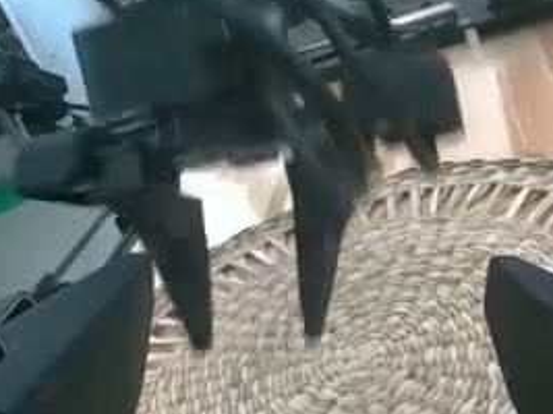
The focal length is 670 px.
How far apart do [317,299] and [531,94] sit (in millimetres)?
359

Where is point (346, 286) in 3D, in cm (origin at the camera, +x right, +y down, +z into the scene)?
(4.2, 4.7, 40.8)

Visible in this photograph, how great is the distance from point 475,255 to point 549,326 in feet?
1.01

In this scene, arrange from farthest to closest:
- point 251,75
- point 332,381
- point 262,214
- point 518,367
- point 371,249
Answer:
point 262,214 > point 371,249 > point 332,381 > point 251,75 > point 518,367

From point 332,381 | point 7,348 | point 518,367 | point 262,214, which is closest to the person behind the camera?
point 7,348

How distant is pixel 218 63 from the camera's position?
23.2cm

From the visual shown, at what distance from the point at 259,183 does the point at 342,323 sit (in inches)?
9.53

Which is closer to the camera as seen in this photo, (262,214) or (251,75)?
(251,75)

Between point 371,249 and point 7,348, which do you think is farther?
point 371,249

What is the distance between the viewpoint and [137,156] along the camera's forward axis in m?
0.28

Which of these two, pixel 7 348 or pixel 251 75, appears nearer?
pixel 7 348

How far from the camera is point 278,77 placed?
0.25 metres

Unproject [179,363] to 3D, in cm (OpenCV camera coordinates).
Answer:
(-5.7, 9.1, 40.1)

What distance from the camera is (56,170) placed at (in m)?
0.28

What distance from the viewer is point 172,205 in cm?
28.1

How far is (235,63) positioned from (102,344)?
0.17m

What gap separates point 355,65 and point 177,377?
22.5 cm

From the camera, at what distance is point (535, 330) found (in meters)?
0.09

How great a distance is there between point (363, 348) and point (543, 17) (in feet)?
1.58

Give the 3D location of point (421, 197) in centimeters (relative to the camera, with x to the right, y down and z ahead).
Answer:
(9.8, -0.7, 46.2)

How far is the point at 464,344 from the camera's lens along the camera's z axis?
332 millimetres

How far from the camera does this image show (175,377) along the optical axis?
391 mm

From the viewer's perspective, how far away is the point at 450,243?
1.332ft
